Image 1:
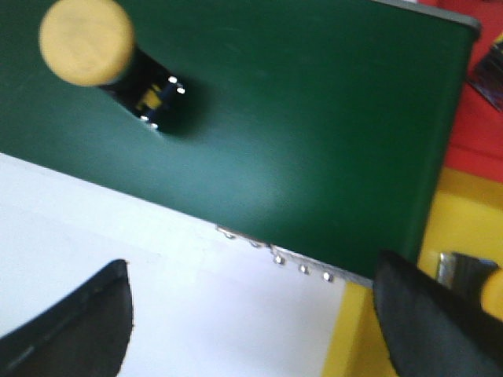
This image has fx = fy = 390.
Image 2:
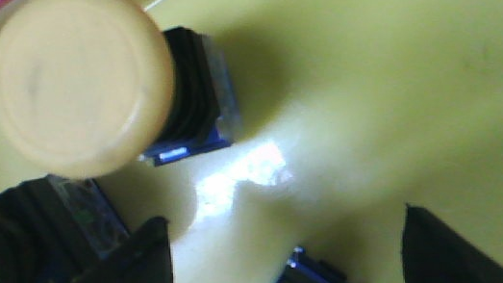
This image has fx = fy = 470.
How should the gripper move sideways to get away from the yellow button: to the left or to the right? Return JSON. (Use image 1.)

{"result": "right"}

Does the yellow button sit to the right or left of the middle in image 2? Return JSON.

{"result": "left"}

